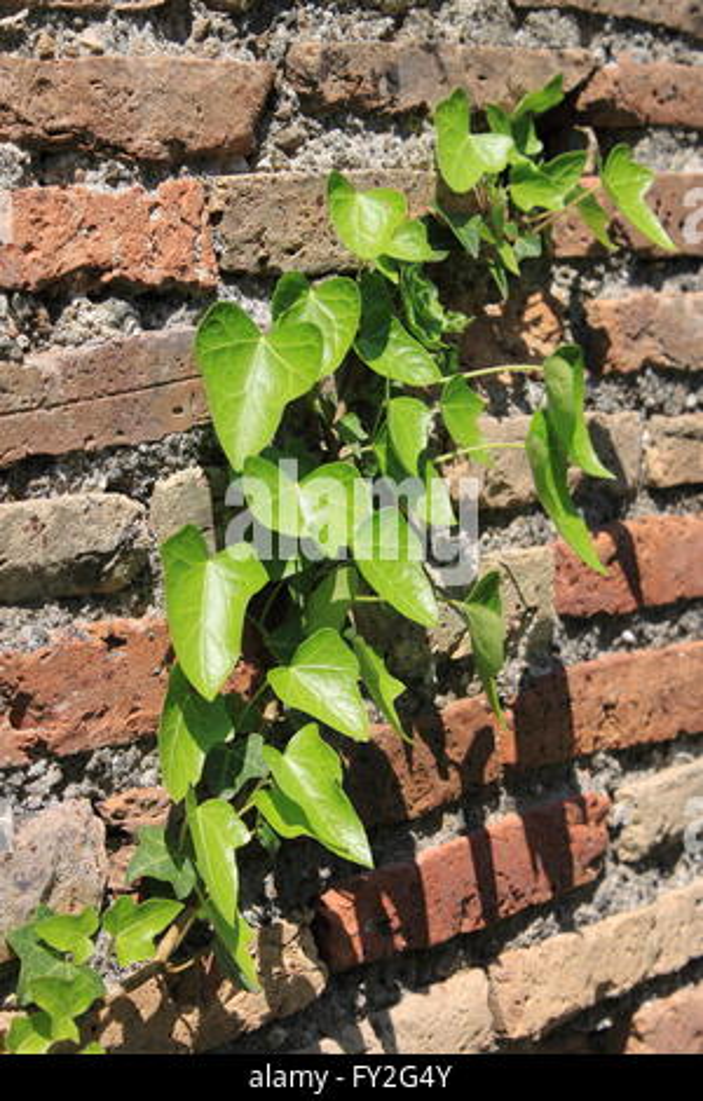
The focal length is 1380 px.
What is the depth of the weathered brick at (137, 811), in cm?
120.9
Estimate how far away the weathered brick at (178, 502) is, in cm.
121.7
